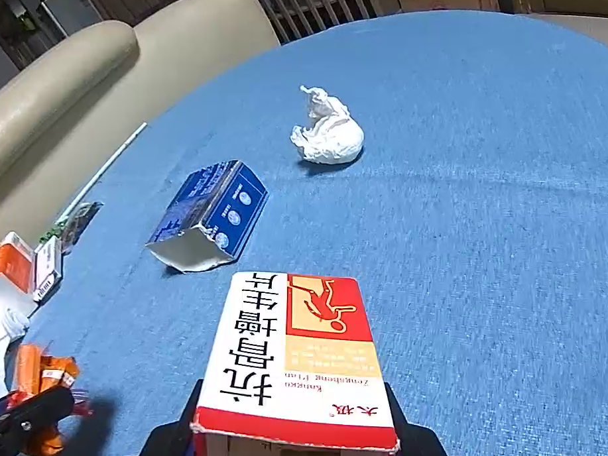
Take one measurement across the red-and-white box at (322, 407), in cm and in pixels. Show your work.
True span ≈ 4.2 cm
Endpoints: (199, 399), (390, 412)
Apparent span = √((390 - 199)² + (412 - 399)²) = 191 px
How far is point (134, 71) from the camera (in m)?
0.696
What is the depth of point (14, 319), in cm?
40.1
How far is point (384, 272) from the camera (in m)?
0.232
